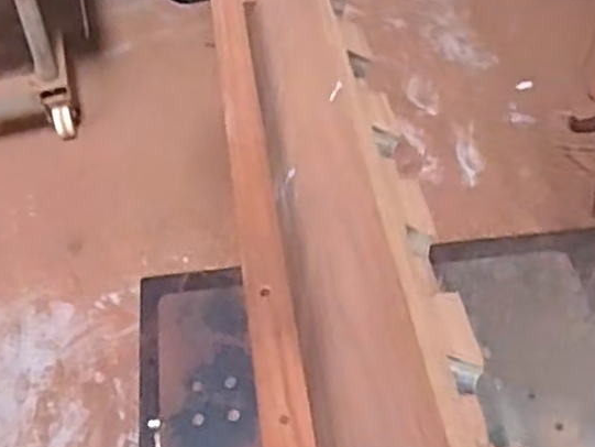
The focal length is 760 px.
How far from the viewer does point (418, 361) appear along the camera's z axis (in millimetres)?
486

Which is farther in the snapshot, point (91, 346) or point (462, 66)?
point (462, 66)

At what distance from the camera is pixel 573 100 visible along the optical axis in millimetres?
2059

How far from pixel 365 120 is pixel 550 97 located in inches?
62.77

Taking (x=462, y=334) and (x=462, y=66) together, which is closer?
(x=462, y=334)

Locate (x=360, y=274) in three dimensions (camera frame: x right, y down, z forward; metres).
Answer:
(0.047, 0.039, 0.577)

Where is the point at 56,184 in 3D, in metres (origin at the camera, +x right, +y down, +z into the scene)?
(-0.629, -0.102, 1.949)

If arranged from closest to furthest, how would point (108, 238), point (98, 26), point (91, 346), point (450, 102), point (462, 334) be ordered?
point (462, 334) → point (91, 346) → point (108, 238) → point (450, 102) → point (98, 26)

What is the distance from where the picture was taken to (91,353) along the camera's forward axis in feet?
5.191

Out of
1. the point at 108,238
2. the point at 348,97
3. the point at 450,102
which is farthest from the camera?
the point at 450,102

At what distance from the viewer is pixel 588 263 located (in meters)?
0.810

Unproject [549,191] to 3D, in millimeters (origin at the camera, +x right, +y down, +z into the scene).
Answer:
(612, -79, 1888)

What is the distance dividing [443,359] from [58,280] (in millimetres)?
1423

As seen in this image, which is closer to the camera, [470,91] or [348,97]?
[348,97]

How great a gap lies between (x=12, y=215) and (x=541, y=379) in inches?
60.46

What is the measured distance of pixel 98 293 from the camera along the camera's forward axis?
1721 millimetres

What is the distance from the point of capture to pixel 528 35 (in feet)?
7.493

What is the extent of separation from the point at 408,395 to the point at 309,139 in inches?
11.94

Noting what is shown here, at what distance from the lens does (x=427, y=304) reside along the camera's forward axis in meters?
0.512

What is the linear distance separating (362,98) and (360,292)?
0.189m

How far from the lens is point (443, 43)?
2.267m

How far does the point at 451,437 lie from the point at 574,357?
26.9 cm

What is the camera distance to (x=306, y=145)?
725 mm
